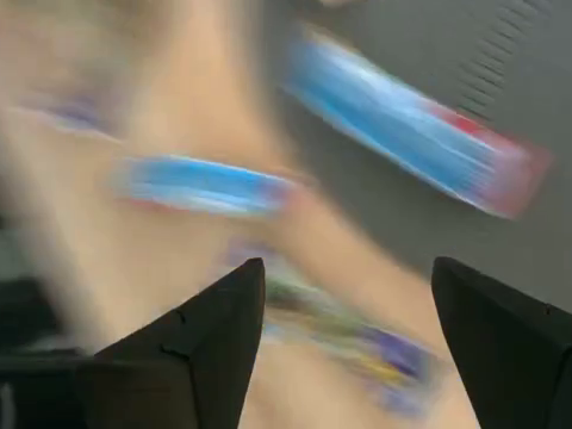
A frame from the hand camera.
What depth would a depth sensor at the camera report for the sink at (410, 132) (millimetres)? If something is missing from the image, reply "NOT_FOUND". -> NOT_FOUND
